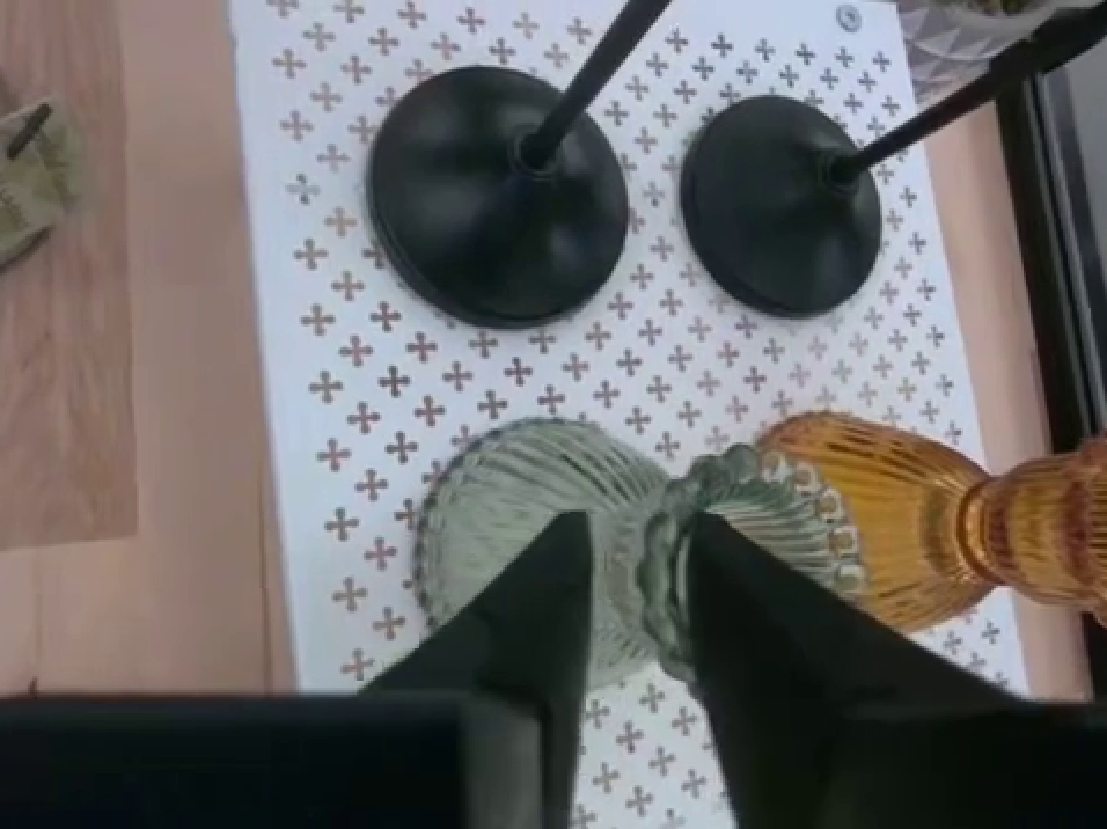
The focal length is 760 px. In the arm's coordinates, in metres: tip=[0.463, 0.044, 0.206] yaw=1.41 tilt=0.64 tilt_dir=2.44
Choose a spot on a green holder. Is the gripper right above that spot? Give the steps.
Green holder: at (517, 499)
Spot straight below the gripper: (408, 548)
Gap right in the image ≈ 0.004 m
Gap up in the image ≈ 0.011 m
Image right, in the arm's axes = (cos(yaw), sin(yaw)) = (cos(1.41), sin(1.41)) = (0.160, 0.987)
Image up, in the arm's axes = (-sin(yaw), cos(yaw)) = (-0.987, 0.160)
Move = gap right × image right + gap up × image up = 0.004 × (0.160, 0.987) + 0.011 × (-0.987, 0.160) = (-0.010, 0.006) m
New position = tip + move = (0.463, 0.044) + (-0.010, 0.006) = (0.453, 0.050) m
Distance to move = √((-0.010)² + 0.006²) = 0.012 m
Lined up (within 0.02 m)? 0.012 < 0.02, so yes
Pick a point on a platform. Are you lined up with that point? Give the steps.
Platform: at (290, 274)
Spot straight below the gripper: (408, 548)
Gap right in the image ≈ -0.051 m
Gap up in the image ≈ 0.063 m
Image right, in the arm's axes = (cos(yaw), sin(yaw)) = (cos(1.41), sin(1.41)) = (0.160, 0.987)
Image up, in the arm's axes = (-sin(yaw), cos(yaw)) = (-0.987, 0.160)
Move = gap right × image right + gap up × image up = -0.051 × (0.160, 0.987) + 0.063 × (-0.987, 0.160) = (-0.070, -0.040) m
New position = tip + move = (0.463, 0.044) + (-0.070, -0.040) = (0.393, 0.004) m
Distance to move = √((-0.070)² + (-0.040)²) = 0.081 m
Lined up (within 0.02 m)? 0.081 ≥ 0.02, so no
